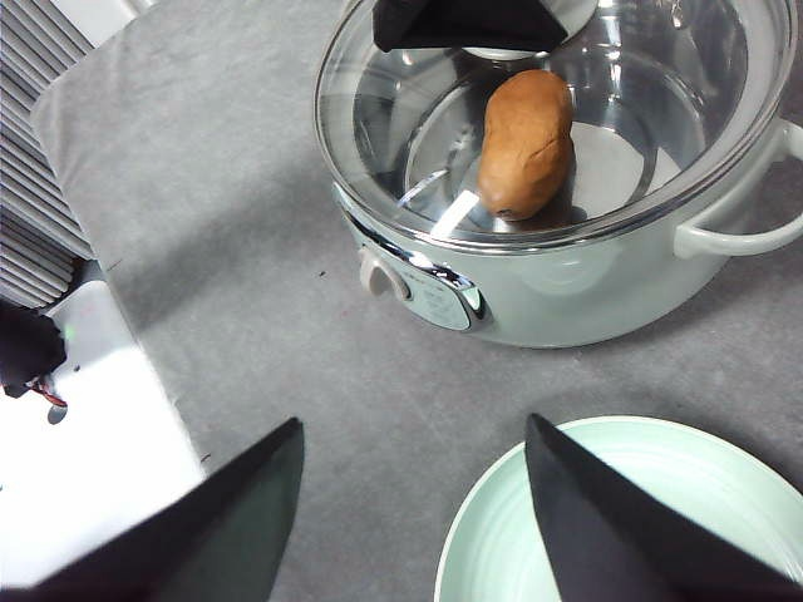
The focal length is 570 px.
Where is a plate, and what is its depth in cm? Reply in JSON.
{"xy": [700, 475], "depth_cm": 30.3}
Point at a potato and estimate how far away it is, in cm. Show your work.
Pixel: (525, 159)
Edge pixels: (518, 220), (536, 71)
Size in the image = sqrt((536 - 518)^2 + (220 - 71)^2) = 150 px
Actual size ≈ 8.9 cm
Depth = focal length * actual size / size in the image = 570 * 8.9 / 150 = 33.8 cm
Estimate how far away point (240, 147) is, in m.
0.54
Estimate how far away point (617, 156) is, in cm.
37.9
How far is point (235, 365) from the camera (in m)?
0.43
